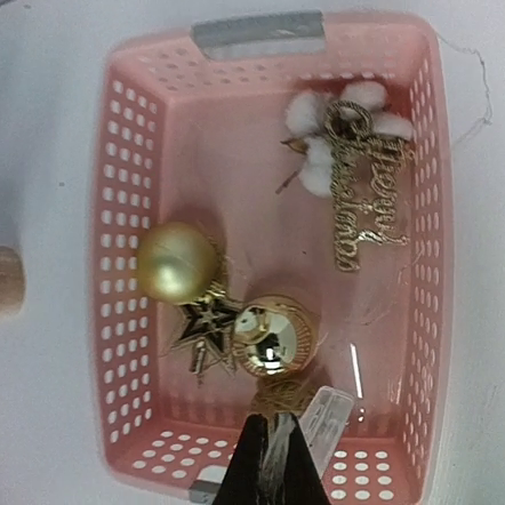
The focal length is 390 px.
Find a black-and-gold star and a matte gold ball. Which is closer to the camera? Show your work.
Black-and-gold star: at (203, 327), depth ≈ 28.5 cm
Matte gold ball: at (176, 261), depth ≈ 24.9 cm
Comparison: 24.9 < 28.5
Closer: matte gold ball
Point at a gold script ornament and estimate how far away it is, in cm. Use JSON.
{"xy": [366, 202], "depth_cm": 26.4}
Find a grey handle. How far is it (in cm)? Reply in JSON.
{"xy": [258, 32], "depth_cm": 21.3}
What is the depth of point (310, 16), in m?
0.203
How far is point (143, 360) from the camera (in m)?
0.272
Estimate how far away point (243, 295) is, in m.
0.286
